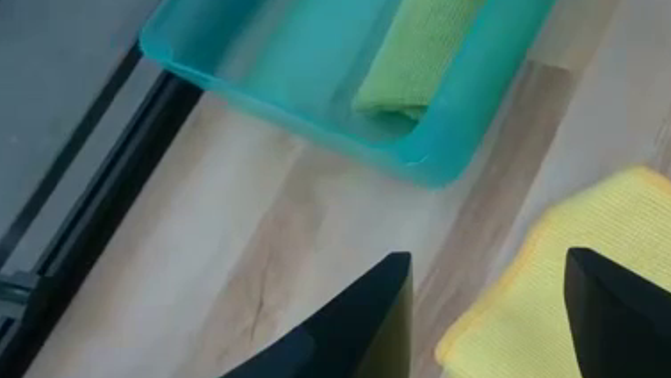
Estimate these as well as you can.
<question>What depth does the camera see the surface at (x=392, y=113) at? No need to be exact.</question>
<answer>Close to 0.30 metres.</answer>
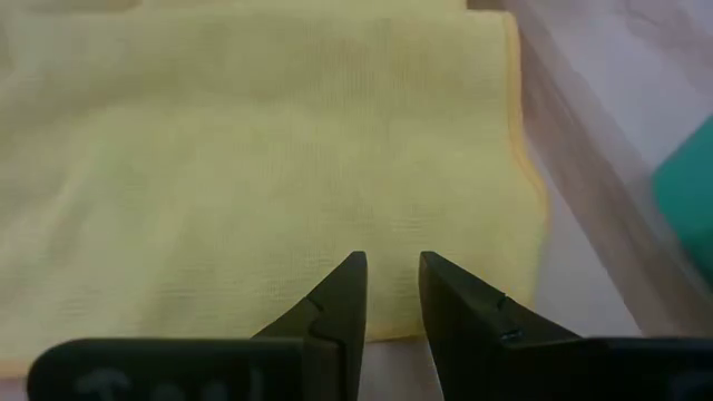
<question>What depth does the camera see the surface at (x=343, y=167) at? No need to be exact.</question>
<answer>Close to 0.14 metres.</answer>
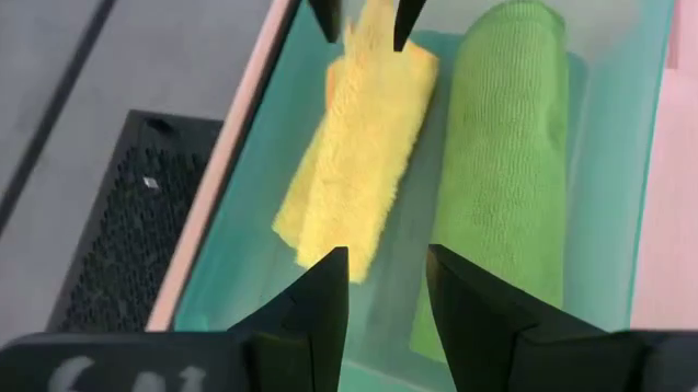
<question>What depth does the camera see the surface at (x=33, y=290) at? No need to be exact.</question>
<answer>Close to 1.16 metres.</answer>
